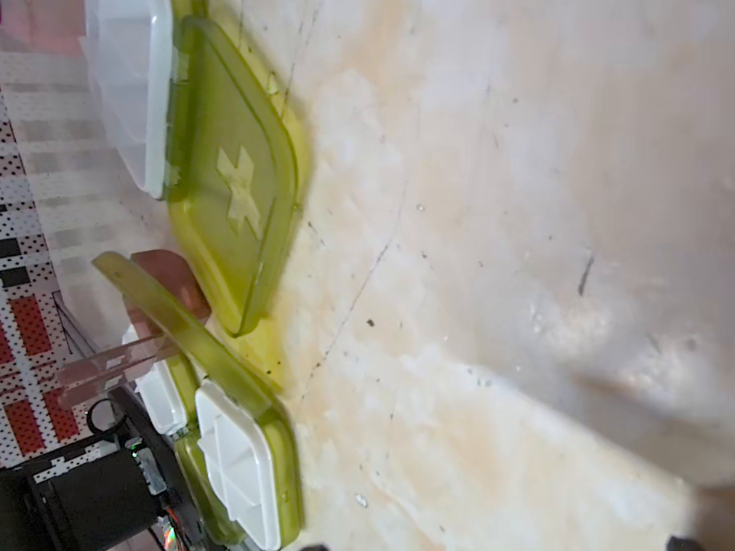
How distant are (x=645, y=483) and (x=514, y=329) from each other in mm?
43

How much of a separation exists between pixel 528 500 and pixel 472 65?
10.0 centimetres

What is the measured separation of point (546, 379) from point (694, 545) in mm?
43

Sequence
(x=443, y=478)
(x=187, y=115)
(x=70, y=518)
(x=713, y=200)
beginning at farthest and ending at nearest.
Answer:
(x=70, y=518) → (x=187, y=115) → (x=443, y=478) → (x=713, y=200)

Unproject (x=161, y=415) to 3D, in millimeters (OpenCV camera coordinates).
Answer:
(-118, 80, 331)

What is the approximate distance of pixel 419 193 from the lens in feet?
0.418

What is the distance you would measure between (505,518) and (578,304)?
0.220 ft

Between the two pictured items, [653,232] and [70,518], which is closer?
[653,232]

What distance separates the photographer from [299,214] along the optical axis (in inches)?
7.02

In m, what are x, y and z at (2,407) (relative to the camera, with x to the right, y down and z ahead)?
(-0.400, 0.145, 0.674)

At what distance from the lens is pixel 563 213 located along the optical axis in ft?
0.308

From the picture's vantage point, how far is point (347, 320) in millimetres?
171

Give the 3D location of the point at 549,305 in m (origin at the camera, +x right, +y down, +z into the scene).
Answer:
(0.040, 0.006, 0.101)

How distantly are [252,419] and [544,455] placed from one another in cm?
15.1

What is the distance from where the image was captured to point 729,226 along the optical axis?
0.224ft

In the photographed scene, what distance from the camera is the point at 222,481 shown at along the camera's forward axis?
0.885 ft

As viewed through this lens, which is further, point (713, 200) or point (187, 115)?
point (187, 115)

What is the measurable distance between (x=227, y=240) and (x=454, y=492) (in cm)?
13.8

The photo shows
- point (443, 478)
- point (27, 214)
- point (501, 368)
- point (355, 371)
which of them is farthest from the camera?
point (27, 214)

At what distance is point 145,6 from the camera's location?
0.198m

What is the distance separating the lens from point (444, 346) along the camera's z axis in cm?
13.3

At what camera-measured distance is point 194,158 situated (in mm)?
230

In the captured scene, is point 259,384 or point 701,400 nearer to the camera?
point 701,400
